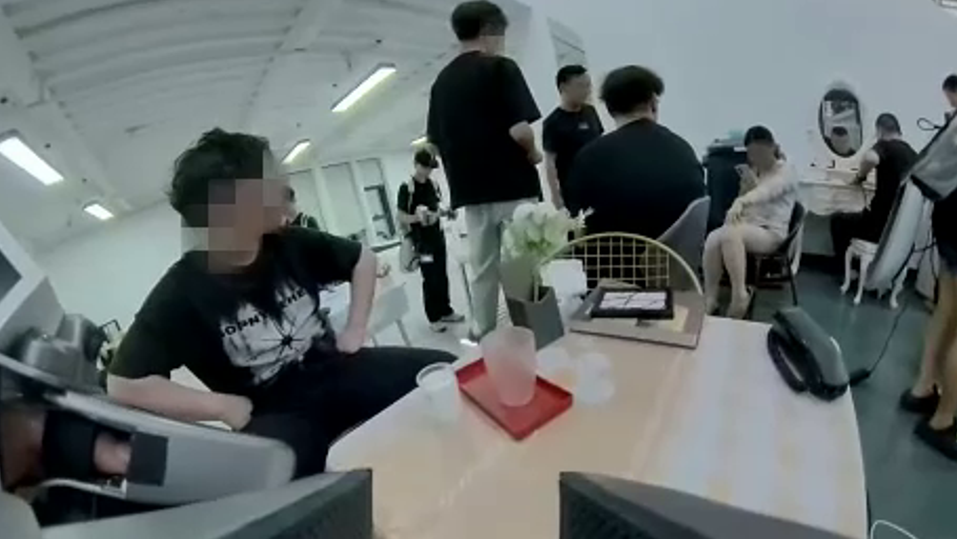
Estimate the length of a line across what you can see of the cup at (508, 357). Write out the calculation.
True size ~ 11.2 cm
Edge pixels: (508, 327), (508, 405)
Size in the image = 405 - 327 = 78 px
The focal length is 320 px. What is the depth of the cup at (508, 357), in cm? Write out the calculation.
Distance from the camera = focal length * true size / size in the image = 320 * 11.2 / 78 = 45.9 cm
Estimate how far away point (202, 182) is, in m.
0.48
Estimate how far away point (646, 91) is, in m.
0.91
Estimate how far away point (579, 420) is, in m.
0.39
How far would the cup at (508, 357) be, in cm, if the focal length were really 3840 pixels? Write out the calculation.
Distance from the camera = focal length * true size / size in the image = 3840 * 11.2 / 78 = 551.4 cm
